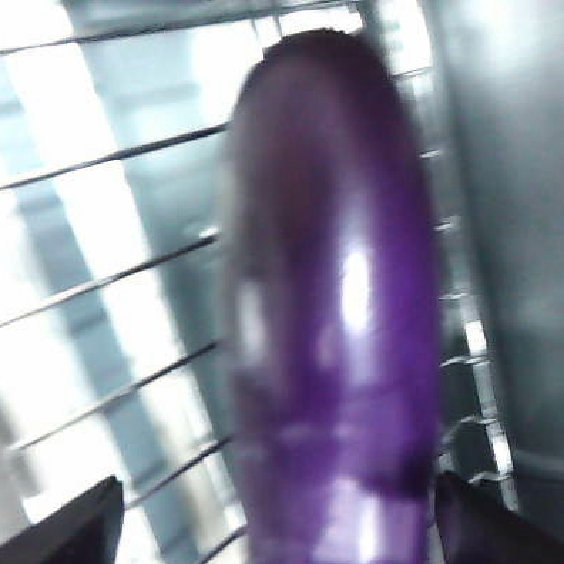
Q: What is the fingertip distance to the purple skin, in m? Answer in a sentence.
A: The purple skin is 0.027 metres away.
